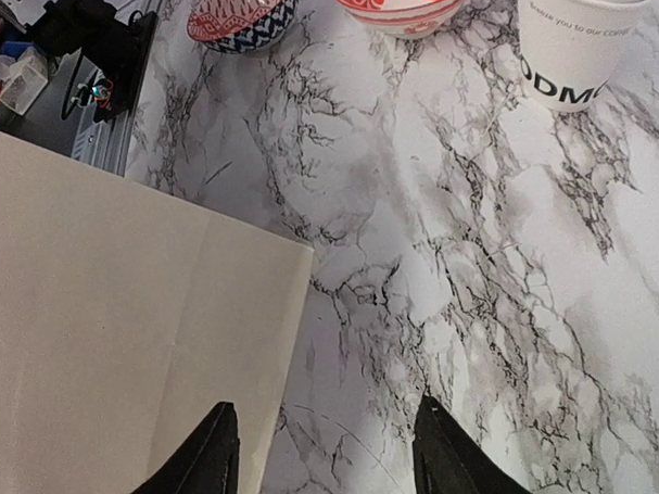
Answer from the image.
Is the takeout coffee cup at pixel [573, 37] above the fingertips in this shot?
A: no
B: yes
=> B
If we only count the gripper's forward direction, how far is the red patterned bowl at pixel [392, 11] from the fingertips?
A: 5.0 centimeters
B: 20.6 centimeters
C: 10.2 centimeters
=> B
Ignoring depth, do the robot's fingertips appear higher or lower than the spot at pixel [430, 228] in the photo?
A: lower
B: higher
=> A
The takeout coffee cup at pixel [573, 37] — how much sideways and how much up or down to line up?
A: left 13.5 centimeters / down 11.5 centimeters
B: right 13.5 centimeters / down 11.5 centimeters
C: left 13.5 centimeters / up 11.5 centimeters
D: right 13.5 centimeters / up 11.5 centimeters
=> D
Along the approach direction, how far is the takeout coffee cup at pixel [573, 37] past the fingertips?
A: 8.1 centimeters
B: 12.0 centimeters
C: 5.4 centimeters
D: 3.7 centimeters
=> B
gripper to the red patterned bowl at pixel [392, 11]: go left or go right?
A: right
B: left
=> A
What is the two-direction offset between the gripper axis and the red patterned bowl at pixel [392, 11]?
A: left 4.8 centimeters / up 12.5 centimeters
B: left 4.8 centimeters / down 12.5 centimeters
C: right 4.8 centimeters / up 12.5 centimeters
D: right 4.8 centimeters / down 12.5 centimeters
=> C
